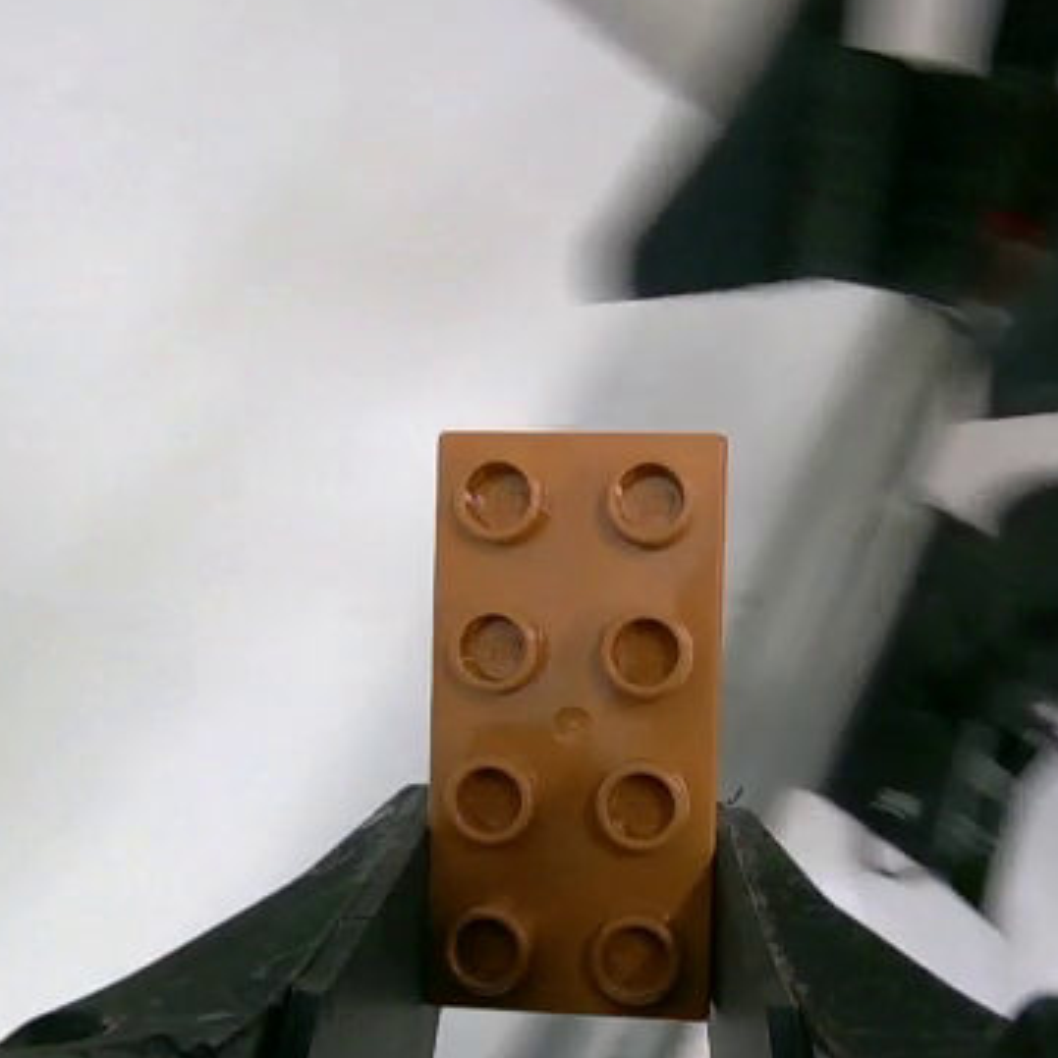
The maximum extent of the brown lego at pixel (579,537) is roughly 6.2 centimeters.
